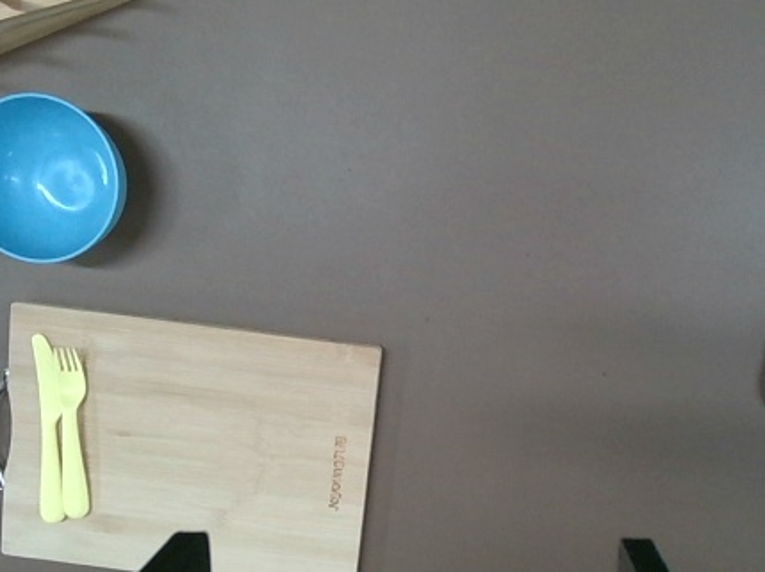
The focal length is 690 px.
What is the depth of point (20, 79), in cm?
59.2
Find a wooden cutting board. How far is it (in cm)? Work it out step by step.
Location: (232, 433)
Opposite edges: (12, 429), (366, 473)
Size in pixels = √((366 - 12)² + (473 - 429)²) = 357 px
Physical size ≈ 32.3 cm
Distance = focal length · physical size / size in pixels = 690 · 32.3 / 357 = 62.4 cm
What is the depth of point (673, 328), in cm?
62.1
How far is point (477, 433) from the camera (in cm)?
63.2
